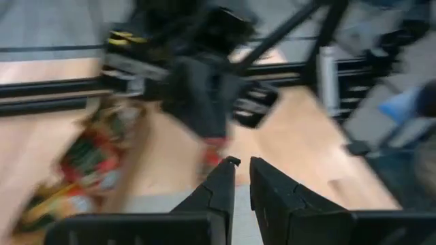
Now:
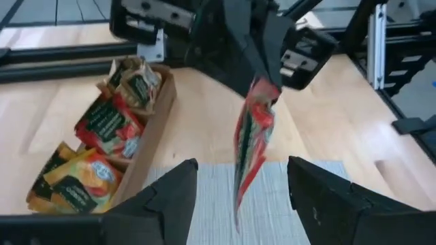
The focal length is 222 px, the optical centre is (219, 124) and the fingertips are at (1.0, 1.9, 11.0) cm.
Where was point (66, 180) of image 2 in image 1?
[47, 216]
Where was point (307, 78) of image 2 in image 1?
[259, 120]
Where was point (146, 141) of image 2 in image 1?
[123, 173]
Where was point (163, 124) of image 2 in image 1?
[139, 156]
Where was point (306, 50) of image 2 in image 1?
[258, 97]
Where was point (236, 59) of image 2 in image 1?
[198, 109]
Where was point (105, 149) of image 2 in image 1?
[85, 182]
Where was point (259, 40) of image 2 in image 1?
[217, 92]
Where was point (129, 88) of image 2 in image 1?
[107, 124]
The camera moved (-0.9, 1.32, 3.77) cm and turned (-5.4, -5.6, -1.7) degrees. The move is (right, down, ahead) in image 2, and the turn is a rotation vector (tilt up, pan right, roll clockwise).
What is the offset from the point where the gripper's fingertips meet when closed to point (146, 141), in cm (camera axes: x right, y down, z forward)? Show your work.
In image 1: (123, 173)
Lens distortion: small
Corrected for the turn = (123, 173) rotated by (5.4, 5.6, 1.7) degrees = (148, 148)
Shift in y = 148 - 141 = 7 px, too small to triangulate
Depth by eye ≈ 28.7 cm
Right of the camera ≈ -9.6 cm
Down from the camera ≈ 2.3 cm
Offset = (right, down, depth) - fingertips = (-9.6, 2.3, 28.7) - (1.0, 1.9, 11.0) = (-10.6, 0.4, 17.7) cm
If I closed now, would that point be between the fingertips? no
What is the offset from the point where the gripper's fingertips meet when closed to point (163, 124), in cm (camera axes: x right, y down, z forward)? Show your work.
In image 1: (139, 156)
Lens distortion: small
Corrected for the turn = (139, 156) rotated by (5.4, 5.6, 1.7) degrees = (163, 132)
Shift in y = 132 - 124 = 8 px, too small to triangulate
Depth by eye ≈ 34.2 cm
Right of the camera ≈ -8.8 cm
Down from the camera ≈ 0.0 cm
Offset = (right, down, depth) - fingertips = (-8.8, 0.0, 34.2) - (1.0, 1.9, 11.0) = (-9.8, -1.9, 23.2) cm
If I closed now, would that point be between the fingertips? no
